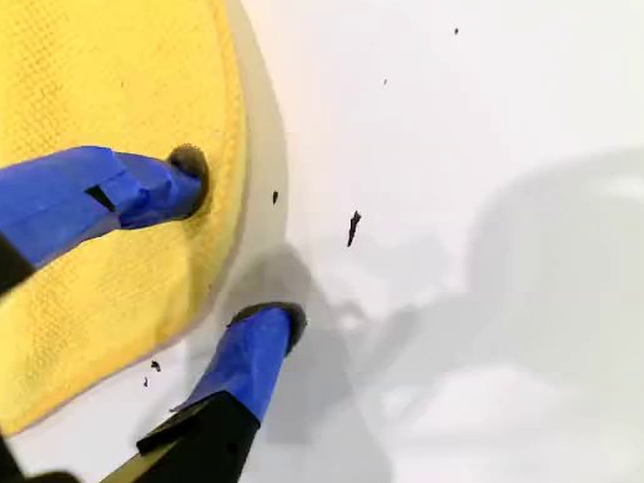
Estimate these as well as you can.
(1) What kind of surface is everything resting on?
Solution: Everything is on a smooth, plain white surface.
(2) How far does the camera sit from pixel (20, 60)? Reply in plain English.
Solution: Looks like 18.2 cm.
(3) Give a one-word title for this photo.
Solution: Cleaning
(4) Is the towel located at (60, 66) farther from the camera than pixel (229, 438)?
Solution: Yep
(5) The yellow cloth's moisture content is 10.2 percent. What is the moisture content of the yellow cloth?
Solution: The yellow cloth's moisture content is 10.2 percent.
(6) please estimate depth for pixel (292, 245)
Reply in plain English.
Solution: I'd estimate 16.3 cm.
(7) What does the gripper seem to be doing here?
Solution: It seems to be using a cloth to wipe dark bits off a surface.
